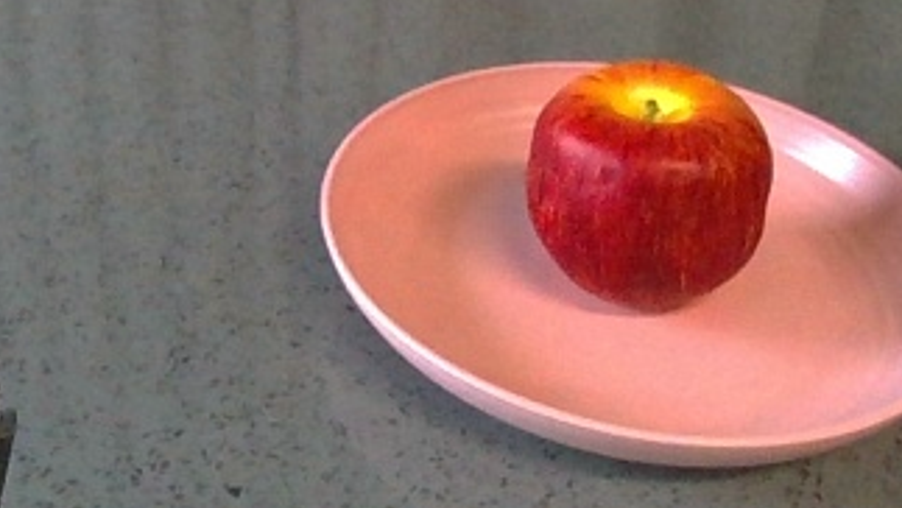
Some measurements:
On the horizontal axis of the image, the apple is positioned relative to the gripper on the right.
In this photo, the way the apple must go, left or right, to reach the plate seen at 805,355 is right.
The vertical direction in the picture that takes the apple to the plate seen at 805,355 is down.
